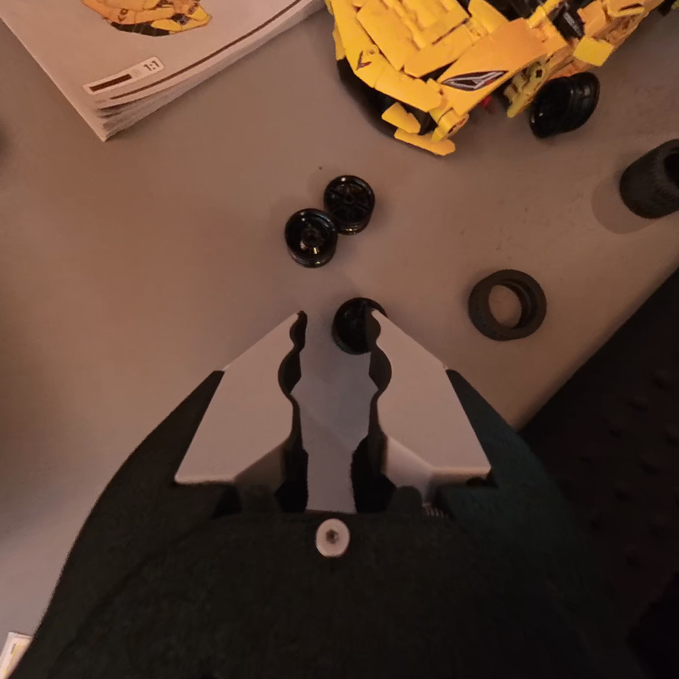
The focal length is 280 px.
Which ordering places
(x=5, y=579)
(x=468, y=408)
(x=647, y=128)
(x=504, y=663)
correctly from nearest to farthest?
(x=504, y=663), (x=468, y=408), (x=5, y=579), (x=647, y=128)

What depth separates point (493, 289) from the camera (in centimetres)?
18.4

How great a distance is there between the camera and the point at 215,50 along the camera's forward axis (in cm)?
17.9

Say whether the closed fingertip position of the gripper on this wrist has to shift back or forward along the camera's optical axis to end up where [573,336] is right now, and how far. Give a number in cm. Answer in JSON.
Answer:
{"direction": "forward", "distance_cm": 3.3}

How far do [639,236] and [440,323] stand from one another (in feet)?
0.516

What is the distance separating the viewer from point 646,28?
21.5 centimetres

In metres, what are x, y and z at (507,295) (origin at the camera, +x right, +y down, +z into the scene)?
(0.109, -0.029, 0.185)

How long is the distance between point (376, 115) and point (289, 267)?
119 mm

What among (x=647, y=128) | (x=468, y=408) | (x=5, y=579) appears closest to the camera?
(x=468, y=408)

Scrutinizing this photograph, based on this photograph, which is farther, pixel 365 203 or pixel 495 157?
pixel 495 157

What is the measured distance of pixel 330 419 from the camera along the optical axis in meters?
0.168

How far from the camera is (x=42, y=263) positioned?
0.534 ft

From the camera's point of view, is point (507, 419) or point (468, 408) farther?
point (507, 419)

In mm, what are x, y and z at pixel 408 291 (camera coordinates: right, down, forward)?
(44, -30, 180)

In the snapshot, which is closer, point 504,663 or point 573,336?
point 504,663

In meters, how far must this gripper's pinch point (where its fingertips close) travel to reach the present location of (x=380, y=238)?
0.064

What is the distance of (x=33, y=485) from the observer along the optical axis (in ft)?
0.494

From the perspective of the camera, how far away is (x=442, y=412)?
79 millimetres

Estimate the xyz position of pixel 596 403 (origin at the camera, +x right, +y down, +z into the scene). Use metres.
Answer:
(0.149, 0.037, 0.165)

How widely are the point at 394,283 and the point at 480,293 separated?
0.051 metres

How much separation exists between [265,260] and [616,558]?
0.827 feet

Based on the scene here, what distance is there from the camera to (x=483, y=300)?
16.8 cm

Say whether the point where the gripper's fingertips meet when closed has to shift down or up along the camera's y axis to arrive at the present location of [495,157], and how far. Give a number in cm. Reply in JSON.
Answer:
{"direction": "up", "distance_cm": 11.0}

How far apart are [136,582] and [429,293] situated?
176mm

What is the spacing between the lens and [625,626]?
0.145m

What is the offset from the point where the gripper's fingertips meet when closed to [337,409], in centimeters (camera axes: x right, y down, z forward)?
(-0.1, 5.6, 1.6)

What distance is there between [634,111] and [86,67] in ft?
1.204
